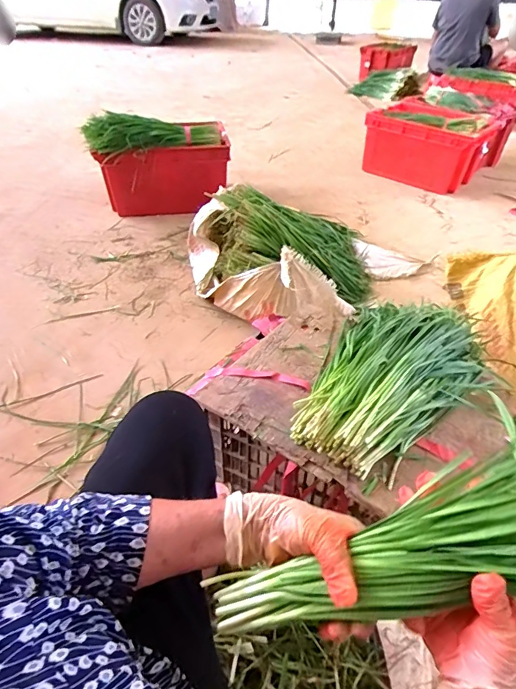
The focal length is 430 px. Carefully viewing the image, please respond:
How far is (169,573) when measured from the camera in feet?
1.350

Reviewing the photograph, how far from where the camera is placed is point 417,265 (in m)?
1.730

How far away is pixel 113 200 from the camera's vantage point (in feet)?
6.739

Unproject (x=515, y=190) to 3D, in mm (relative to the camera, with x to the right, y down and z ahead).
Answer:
(1404, -839, 2318)

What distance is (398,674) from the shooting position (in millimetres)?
600

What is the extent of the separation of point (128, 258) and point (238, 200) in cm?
59.1

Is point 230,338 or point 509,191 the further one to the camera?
point 509,191

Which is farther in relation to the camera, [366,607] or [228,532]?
[228,532]

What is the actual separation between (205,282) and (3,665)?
1.399m

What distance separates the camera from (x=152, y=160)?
186.9cm

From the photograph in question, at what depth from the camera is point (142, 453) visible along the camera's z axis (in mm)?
547

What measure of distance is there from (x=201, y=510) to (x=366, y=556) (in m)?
0.159

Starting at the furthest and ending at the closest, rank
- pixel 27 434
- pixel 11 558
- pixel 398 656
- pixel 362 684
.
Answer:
pixel 27 434
pixel 362 684
pixel 398 656
pixel 11 558

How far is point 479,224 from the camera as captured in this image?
2.040 m

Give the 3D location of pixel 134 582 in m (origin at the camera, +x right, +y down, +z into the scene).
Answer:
(-0.116, 0.224, 0.401)

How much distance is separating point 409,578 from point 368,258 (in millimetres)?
1549

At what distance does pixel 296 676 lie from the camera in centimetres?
68.4

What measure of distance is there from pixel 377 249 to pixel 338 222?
0.673ft

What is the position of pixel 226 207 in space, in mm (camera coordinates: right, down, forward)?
(-114, -490, 1520)

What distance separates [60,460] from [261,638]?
0.647m

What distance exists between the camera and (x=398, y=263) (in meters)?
1.739

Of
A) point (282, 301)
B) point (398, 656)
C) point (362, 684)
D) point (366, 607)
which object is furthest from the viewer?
point (282, 301)

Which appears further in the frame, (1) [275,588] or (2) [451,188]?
(2) [451,188]
